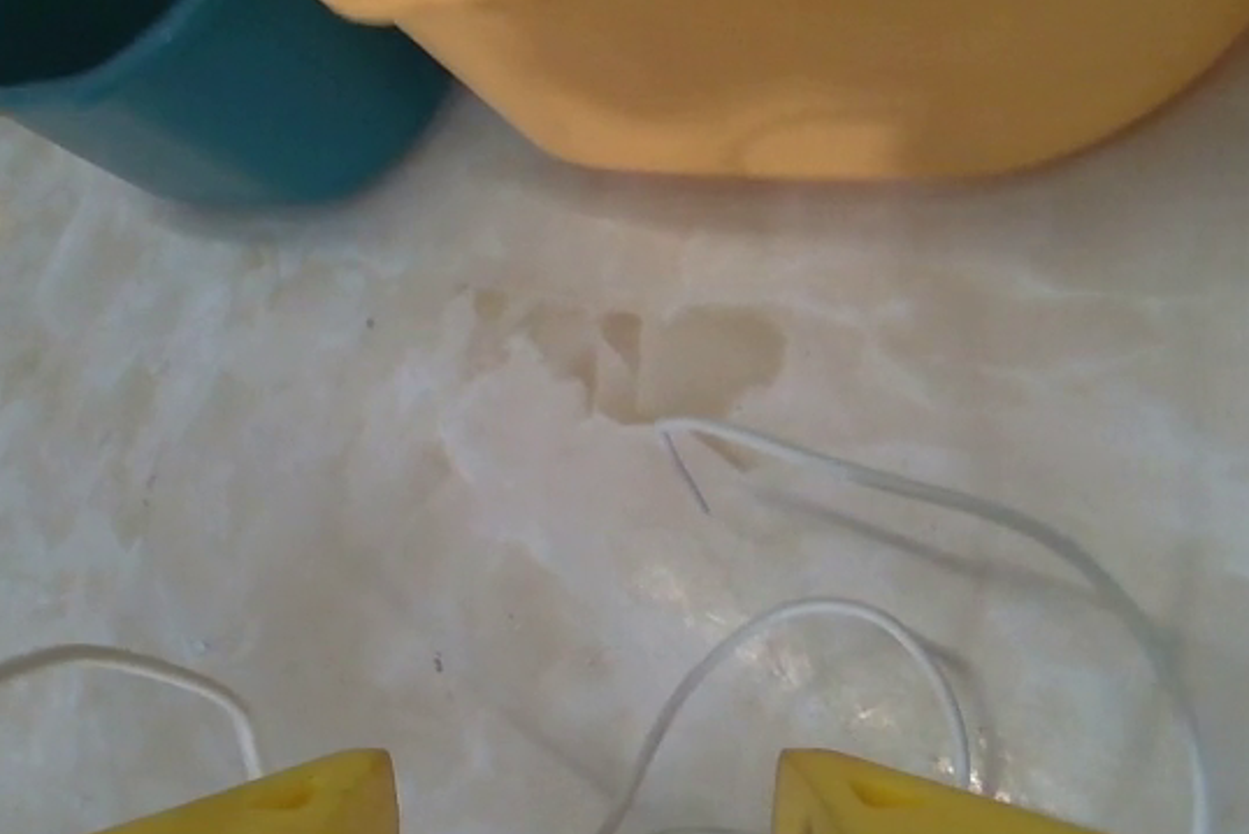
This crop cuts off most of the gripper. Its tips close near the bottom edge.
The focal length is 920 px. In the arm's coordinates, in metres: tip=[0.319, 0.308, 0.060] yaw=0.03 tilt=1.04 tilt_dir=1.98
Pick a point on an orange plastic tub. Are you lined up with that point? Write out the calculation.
Orange plastic tub: at (883, 47)
Where the gripper would land if it went straight down: (761, 829)
Gap right in the image ≈ 0.043 m
Gap up in the image ≈ 0.082 m
Image right, in the arm's axes = (cos(yaw), sin(yaw)) = (cos(0.03), sin(0.03)) = (1.000, 0.030)
Image up, in the arm's axes = (-sin(yaw), cos(yaw)) = (-0.030, 1.000)
Move = gap right × image right + gap up × image up = 0.043 × (1.000, 0.030) + 0.082 × (-0.030, 1.000) = (0.041, 0.083) m
New position = tip + move = (0.319, 0.308) + (0.041, 0.083) = (0.360, 0.391) m
Distance to move = √(0.041² + 0.083²) = 0.093 m
Lined up (within 0.02 m)? 0.093 ≥ 0.02, so no
